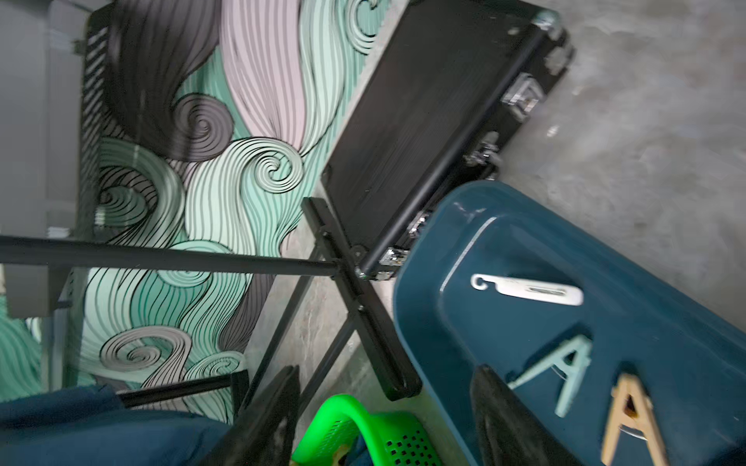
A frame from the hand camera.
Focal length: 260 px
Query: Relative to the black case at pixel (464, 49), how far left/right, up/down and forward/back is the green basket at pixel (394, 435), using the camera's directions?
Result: 0.067 m to the left, 0.348 m down and 0.000 m forward
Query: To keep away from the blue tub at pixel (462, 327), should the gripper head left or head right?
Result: left
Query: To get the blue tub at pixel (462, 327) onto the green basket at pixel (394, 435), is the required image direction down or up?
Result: down
